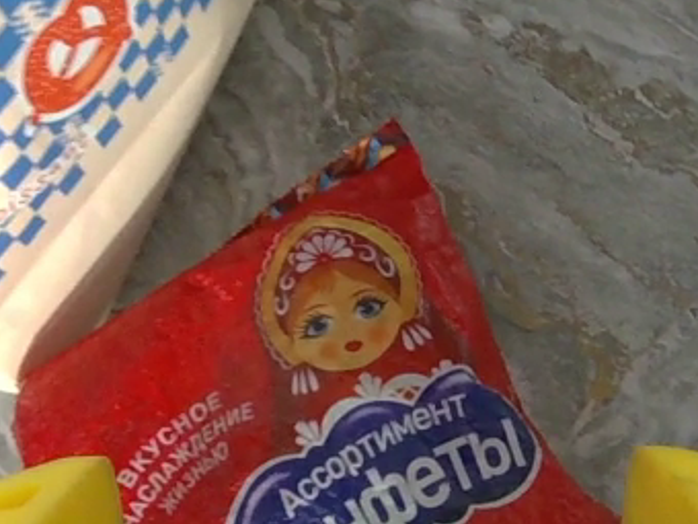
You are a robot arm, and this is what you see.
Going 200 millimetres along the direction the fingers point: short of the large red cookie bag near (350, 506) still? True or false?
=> False.
